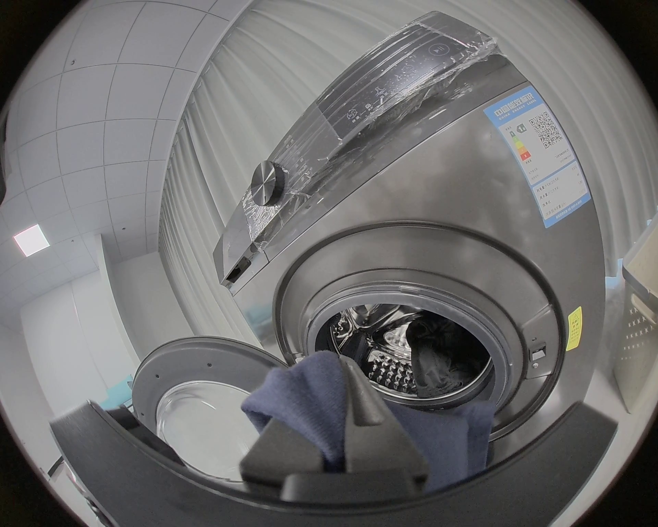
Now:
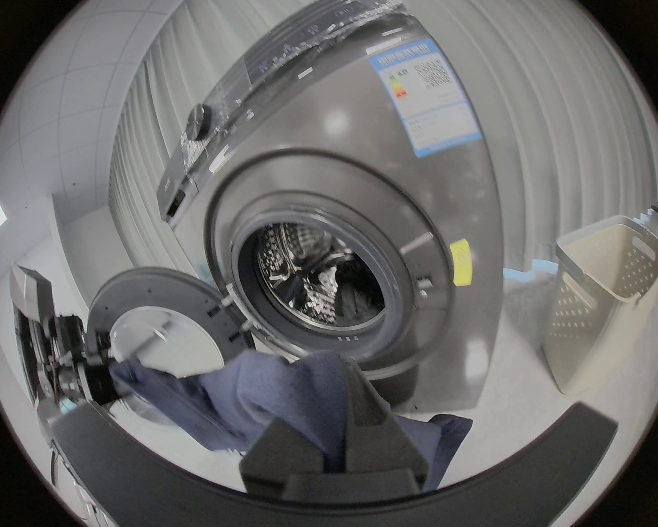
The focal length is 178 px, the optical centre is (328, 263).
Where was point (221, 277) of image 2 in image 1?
[290, 351]
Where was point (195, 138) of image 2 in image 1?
[265, 203]
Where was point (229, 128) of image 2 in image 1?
[312, 192]
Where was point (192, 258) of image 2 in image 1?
[255, 326]
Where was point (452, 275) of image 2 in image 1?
[565, 343]
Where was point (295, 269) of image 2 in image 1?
[357, 327]
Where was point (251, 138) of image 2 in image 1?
[342, 207]
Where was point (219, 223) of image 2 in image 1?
[294, 297]
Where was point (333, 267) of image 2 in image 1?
[403, 325]
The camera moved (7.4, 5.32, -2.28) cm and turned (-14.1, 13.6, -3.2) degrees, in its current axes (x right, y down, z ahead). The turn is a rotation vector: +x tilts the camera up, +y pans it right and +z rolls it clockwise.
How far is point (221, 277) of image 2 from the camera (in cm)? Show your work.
Match in image 1: (290, 351)
Lens distortion: too large to triangulate
Estimated depth: about 37.0 cm
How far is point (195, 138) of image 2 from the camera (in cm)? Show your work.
Match in image 1: (265, 203)
Lens distortion: too large to triangulate
Estimated depth: about 18.6 cm
